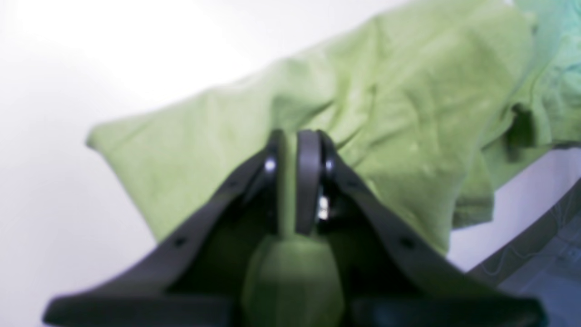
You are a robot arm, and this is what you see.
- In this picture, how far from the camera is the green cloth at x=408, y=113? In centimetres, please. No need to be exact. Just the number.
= 12
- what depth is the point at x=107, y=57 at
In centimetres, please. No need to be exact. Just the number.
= 11
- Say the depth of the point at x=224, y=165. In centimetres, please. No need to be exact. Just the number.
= 11
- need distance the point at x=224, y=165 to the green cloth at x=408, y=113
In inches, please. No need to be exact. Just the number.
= 3
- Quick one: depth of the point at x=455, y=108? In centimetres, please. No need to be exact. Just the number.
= 11
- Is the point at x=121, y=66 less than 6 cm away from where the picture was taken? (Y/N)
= N.
